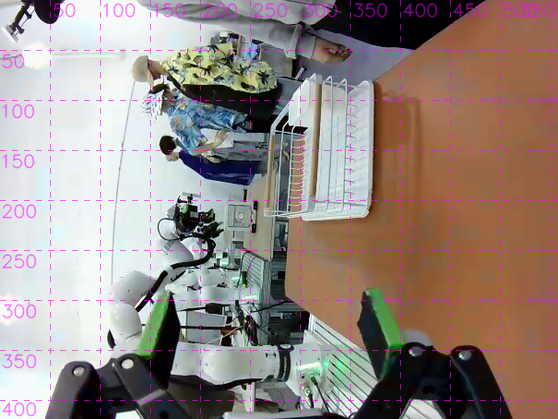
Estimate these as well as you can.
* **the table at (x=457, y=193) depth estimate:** 45.4 centimeters
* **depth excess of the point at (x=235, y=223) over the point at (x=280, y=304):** 45.9 centimeters
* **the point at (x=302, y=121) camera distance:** 81.8 centimeters
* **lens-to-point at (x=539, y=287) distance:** 29.8 centimeters
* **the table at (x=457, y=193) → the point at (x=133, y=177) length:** 468.5 centimeters
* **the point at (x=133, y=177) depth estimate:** 447.4 centimeters
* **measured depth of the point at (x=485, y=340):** 36.6 centimeters
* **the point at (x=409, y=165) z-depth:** 57.9 centimeters
